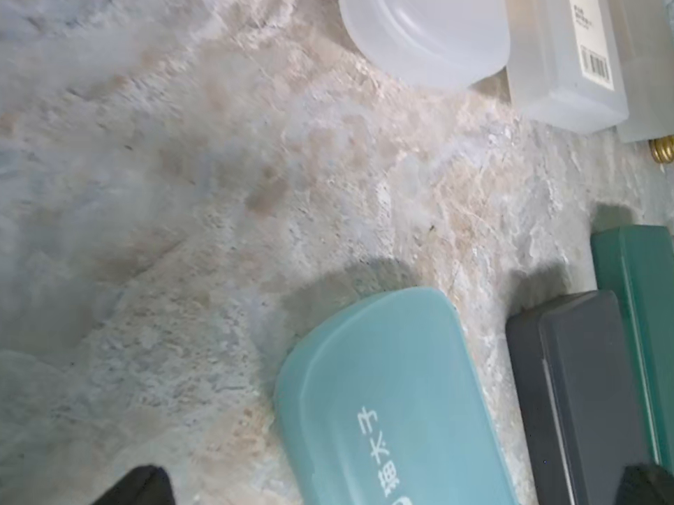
The left-right offset of the teal-blue case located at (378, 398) with respect to the end effector is 0.5 centimeters left.
The approach depth from the fingertips to the teal-blue case is about 4.6 centimeters.
